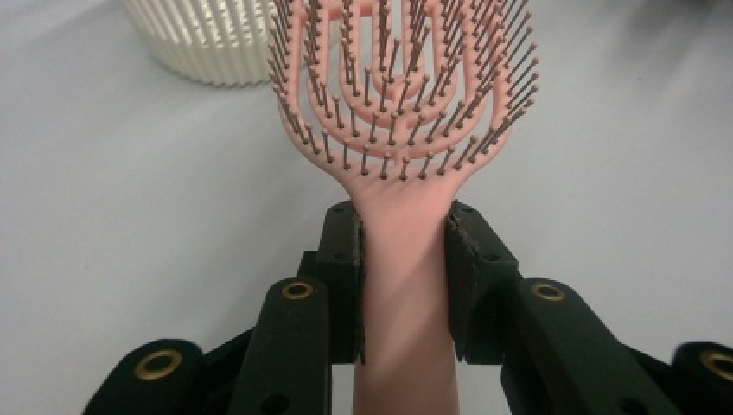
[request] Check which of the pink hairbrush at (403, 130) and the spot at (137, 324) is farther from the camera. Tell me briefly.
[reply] The spot at (137, 324) is more distant.
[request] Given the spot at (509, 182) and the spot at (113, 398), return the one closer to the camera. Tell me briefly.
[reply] Should be the spot at (113, 398).
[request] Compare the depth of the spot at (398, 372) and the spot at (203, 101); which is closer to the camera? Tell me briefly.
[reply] Should be the spot at (398, 372).
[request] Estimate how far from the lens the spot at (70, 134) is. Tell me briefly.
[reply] I'd say 20.7 centimetres.
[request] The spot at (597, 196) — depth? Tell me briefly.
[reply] Roughly 20.2 centimetres from the viewpoint.
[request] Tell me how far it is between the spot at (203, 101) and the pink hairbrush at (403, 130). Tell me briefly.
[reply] Best guess: 17.7 centimetres.
